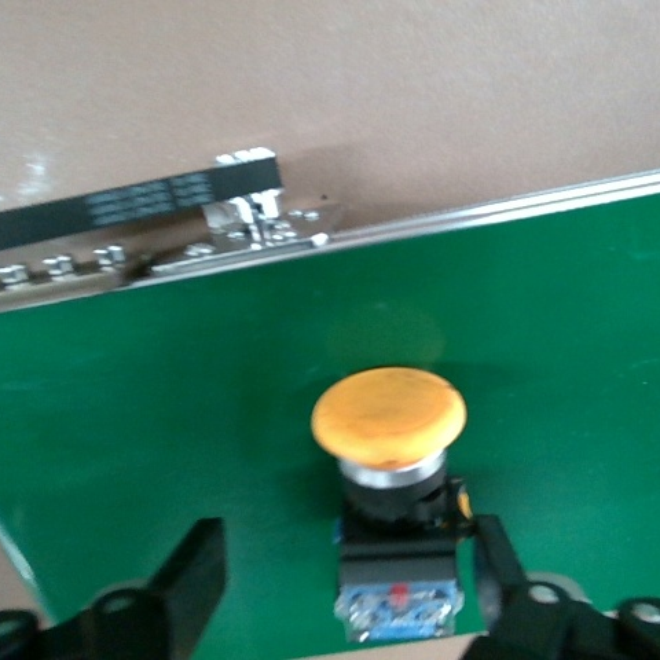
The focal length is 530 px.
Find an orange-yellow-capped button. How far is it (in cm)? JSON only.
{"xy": [387, 418], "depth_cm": 14.0}
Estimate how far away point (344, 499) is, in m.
0.155
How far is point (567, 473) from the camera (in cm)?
16.6
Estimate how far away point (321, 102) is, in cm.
19.1
